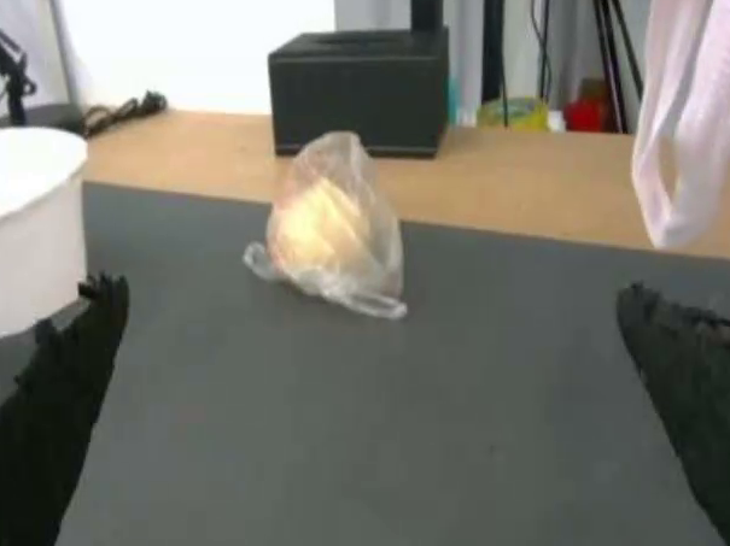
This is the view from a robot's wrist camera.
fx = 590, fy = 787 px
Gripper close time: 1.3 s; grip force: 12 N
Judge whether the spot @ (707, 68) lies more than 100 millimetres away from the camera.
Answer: yes
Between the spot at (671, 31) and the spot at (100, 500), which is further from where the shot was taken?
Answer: the spot at (100, 500)
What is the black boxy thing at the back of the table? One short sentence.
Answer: It looks like a black box-shaped base with a dark post rising from it.
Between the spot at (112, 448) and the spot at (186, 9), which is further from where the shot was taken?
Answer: the spot at (186, 9)
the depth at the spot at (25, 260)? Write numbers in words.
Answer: three hundred eighty-one millimetres
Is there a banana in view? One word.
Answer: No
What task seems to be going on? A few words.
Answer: Handling a bagged item on a table
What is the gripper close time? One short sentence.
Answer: The gripper close time is 1.3 s.
